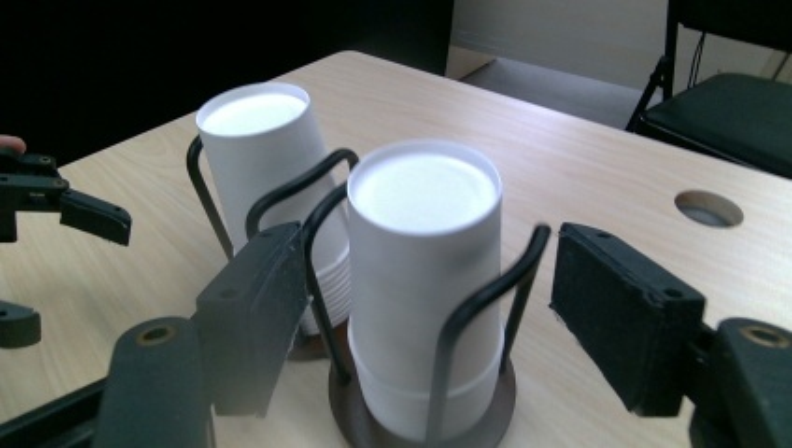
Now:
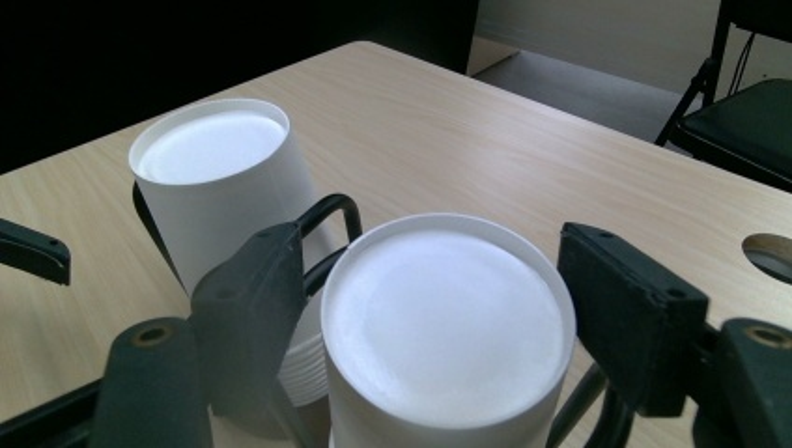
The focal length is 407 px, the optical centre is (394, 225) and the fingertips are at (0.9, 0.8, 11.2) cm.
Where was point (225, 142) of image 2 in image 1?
[262, 111]
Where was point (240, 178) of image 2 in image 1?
[275, 132]
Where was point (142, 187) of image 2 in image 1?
[204, 139]
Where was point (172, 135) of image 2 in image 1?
[221, 108]
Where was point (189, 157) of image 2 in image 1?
[236, 122]
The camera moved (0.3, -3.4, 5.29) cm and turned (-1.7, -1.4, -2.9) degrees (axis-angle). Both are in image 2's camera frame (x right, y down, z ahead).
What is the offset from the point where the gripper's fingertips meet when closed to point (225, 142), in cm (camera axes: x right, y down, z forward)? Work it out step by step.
Match in image 1: (262, 111)
Lens distortion: small
Corrected for the turn = (262, 111) rotated by (1.7, 1.4, 2.9) degrees = (278, 92)
Disparity in x = 278 − 225 = 53 px
Pixels from centre = 278 − 394 = -116 px
Depth = (focal length × move right − pixels from centre × move ahead) ÷ disparity = (407 × 0.3 − (-116) × 5.29) ÷ 53 = (122.1 − (-613.64)) ÷ 53 = 735.74 ÷ 53 = 13.9 cm
Right of the camera = (x − centre x) × depth ÷ focal length = (225 − 394) × 13.9 ÷ 407 = -5.8 cm
Down from the camera = (y − centre y) × depth ÷ focal length = (142 − 225) × 13.9 ÷ 407 = -2.8 cm
Offset = (right, down, depth) − fingertips = (-5.8, -2.8, 13.9) − (0.9, 0.8, 11.2) = (-6.7, -3.6, 2.7) cm
Between the fingers? no
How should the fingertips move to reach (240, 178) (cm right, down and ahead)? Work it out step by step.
Match in image 1: (275, 132)
Lens distortion: small
Corrected for the turn = (275, 132) rotated by (1.7, 1.4, 2.9) degrees = (290, 114)
Disparity in y = 114 − 178 = -64 px
Pixels from centre = 114 − 225 = -111 px
Depth = (focal length × move down − pixels from centre × move ahead) ÷ disparity = (407 × (-3.4) − (-111) × 5.29) ÷ (-64) = (-1383.8 − (-587.19)) ÷ (-64) = -796.61 ÷ (-64) = 12.4 cm
Right of the camera = (x − centre x) × depth ÷ focal length = (240 − 394) × 12.4 ÷ 407 = -4.7 cm
Down from the camera = (y − centre y) × depth ÷ focal length = (178 − 225) × 12.4 ÷ 407 = -1.4 cm
Offset = (right, down, depth) − fingertips = (-4.7, -1.4, 12.4) − (0.9, 0.8, 11.2) = (-5.6, -2.2, 1.2) cm
Between the fingers? no
